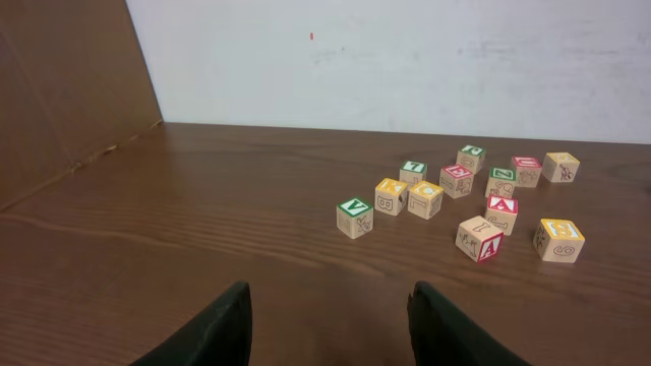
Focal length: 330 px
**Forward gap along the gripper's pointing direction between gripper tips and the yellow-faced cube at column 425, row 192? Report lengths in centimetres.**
26.8 centimetres

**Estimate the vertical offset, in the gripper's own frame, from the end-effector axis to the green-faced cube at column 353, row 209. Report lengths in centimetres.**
11.2 centimetres down

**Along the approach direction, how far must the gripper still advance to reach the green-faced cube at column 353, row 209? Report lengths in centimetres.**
23.9 centimetres

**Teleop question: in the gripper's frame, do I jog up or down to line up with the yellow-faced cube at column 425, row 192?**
down

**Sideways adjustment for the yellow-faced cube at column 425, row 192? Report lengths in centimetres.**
11.3 centimetres right

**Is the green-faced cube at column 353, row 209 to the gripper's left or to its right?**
right

